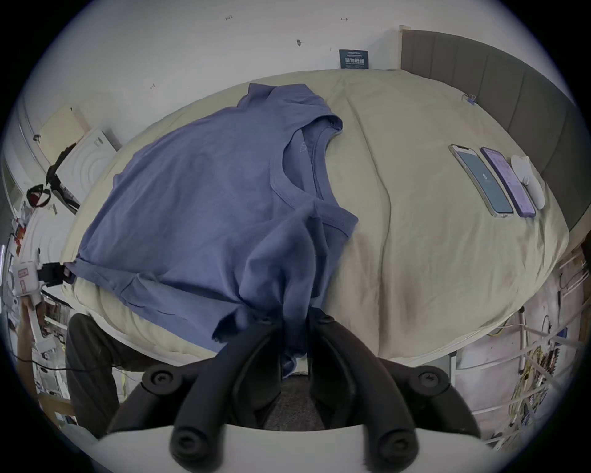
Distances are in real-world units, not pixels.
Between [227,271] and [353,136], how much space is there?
0.243m

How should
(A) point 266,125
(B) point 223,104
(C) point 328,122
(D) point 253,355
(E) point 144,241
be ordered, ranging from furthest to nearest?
(B) point 223,104
(A) point 266,125
(C) point 328,122
(E) point 144,241
(D) point 253,355

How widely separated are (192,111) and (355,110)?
0.655 meters

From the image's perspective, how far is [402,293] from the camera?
118 millimetres

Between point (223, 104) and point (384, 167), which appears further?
point (223, 104)

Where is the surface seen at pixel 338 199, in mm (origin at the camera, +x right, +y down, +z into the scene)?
(43, -38, 170)

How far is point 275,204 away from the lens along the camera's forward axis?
17.3 cm

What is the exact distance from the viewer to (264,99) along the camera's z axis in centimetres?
33.5

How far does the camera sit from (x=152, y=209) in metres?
0.210

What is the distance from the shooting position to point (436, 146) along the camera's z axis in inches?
7.71

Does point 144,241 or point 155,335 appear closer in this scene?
point 155,335

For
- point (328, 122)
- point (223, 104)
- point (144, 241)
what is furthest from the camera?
point (223, 104)

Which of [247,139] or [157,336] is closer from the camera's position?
[157,336]

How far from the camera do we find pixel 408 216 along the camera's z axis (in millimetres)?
149

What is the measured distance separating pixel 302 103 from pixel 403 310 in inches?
14.50

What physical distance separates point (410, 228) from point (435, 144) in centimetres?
19.5

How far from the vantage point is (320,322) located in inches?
3.33

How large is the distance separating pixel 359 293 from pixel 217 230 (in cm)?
15.1

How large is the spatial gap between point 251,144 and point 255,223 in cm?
14.9

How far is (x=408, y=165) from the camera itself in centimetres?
18.2

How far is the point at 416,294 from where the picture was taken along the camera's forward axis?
115mm

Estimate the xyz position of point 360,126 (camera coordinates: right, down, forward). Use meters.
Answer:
(0.106, -0.179, 0.235)

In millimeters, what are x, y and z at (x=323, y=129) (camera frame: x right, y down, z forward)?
(40, -155, 222)
